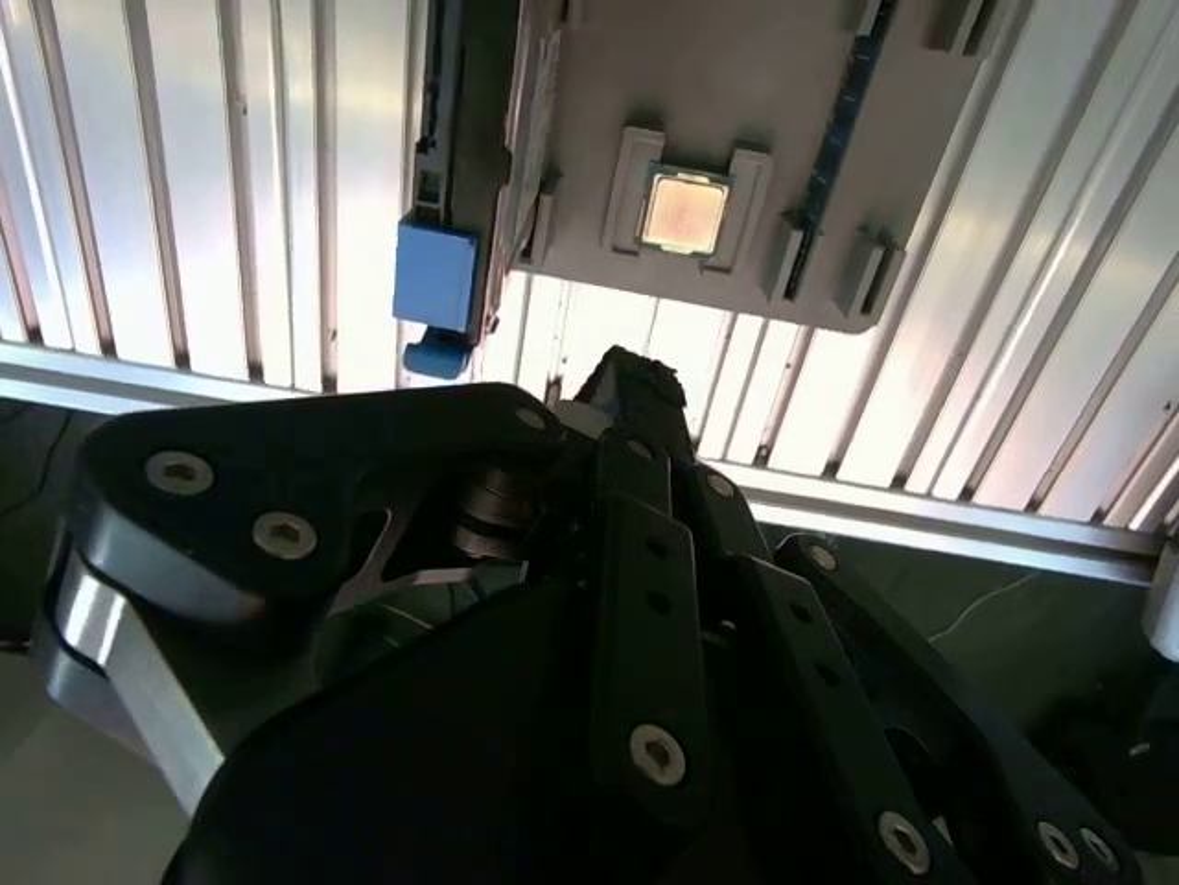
How much is the width of the processor chip at pixel <686, 201>? A rough figure will do. Say it as you would aloud.
=> thirty-three millimetres
